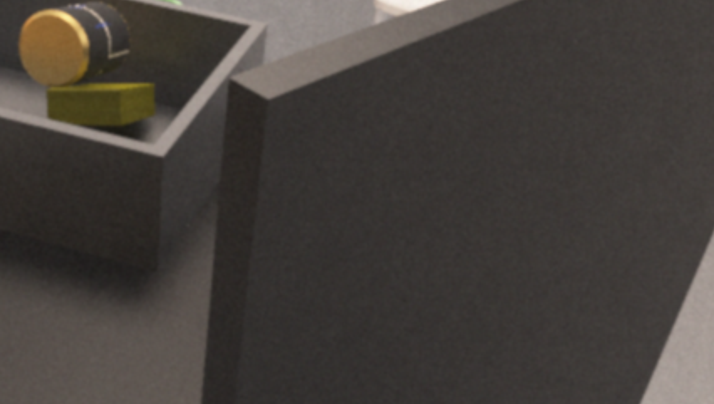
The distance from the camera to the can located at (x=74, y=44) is 987 mm.
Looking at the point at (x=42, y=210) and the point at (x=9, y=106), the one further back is the point at (x=9, y=106).
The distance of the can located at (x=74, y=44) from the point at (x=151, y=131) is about 161 mm.
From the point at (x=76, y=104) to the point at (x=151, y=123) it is 167 mm.
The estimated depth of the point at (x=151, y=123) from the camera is 1138 mm.
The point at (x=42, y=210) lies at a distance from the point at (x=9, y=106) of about 253 mm.
